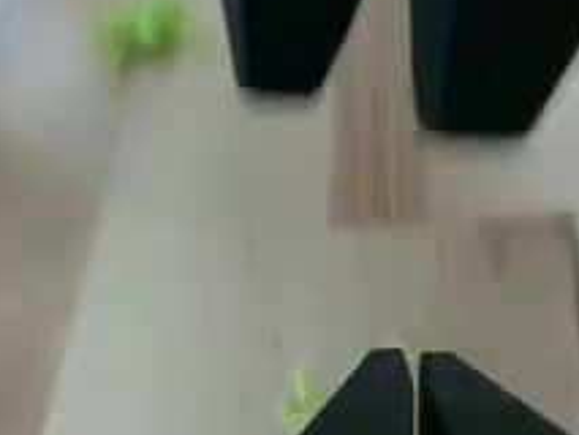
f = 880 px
I'd like the distance from the camera to the spot at (487, 159). Tell me briefly. I'd say 16.2 cm.
In this image, is the spot at (237, 251) over 6 cm away from the camera? Answer yes or no. yes
How far into the scene is the spot at (101, 14), counting from the camera? Tell me briefly. Somewhere near 21.5 cm.
Does the spot at (558, 6) or the spot at (82, 72) sit farther from the camera? Tell me briefly. The spot at (82, 72) is further away.
Find the distance between the spot at (360, 91) and the camera. Tell me briefly. It's about 18.1 cm away.
Where along the depth axis is the spot at (197, 199), counting from the camera? Tell me briefly. The camera is 16.9 cm from the spot at (197, 199).
Please estimate how far the spot at (101, 14) lies from the spot at (82, 72). Tell me briefly. About 2.1 cm apart.
The spot at (237, 251) and the spot at (197, 199): distance? Tell me briefly. It comes to 1.6 cm.
